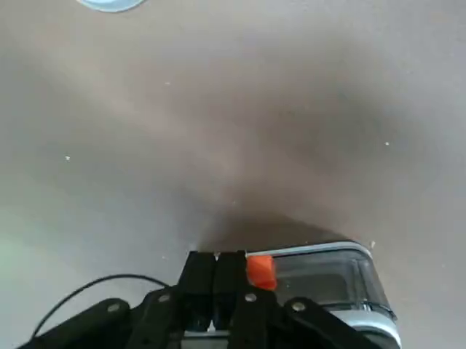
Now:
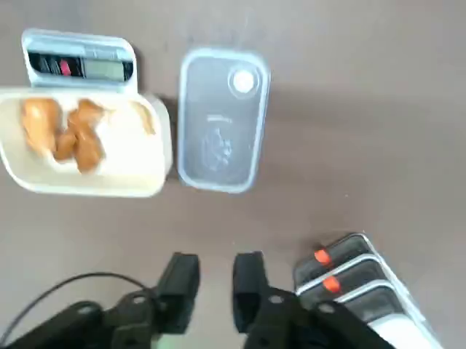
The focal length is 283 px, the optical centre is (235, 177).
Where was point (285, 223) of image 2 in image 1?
[204, 157]
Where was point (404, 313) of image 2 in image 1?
out of view
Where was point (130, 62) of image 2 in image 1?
out of view
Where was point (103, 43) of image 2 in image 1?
out of view
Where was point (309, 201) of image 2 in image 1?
[286, 120]
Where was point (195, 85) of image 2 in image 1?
out of view
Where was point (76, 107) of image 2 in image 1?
out of view
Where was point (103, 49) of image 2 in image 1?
out of view
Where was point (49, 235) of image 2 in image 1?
out of view
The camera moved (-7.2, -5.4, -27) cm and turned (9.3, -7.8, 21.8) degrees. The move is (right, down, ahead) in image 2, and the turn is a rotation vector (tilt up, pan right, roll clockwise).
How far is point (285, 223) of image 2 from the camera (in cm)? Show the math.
In image 1: (204, 157)
Lens distortion: small
Corrected for the turn = (204, 157) rotated by (-9.3, 7.8, -21.8) degrees = (245, 208)
Disparity in x = 245 - 285 = -40 px
Pixels from centre = 245 - 235 = 10 px
Depth = (focal length * move right - pixels from centre * move ahead) / disparity = (283 * (-7.2) - 10 * (-27)) / (-40) = (-2037.6 - (-270)) / (-40) = -1767.6 / (-40) = 44.2 cm
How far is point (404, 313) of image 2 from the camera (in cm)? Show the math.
In image 1: out of view, so can't triangulate
Estimated depth: about 30.1 cm
